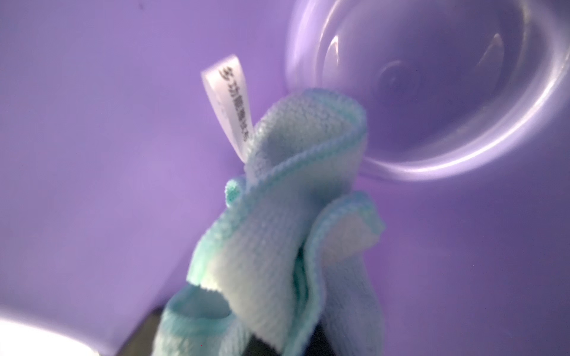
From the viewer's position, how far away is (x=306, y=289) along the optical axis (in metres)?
0.063

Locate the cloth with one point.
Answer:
[278,230]

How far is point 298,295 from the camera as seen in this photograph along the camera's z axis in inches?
2.48

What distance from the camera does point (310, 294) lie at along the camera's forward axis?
0.061 metres

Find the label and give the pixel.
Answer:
[228,104]
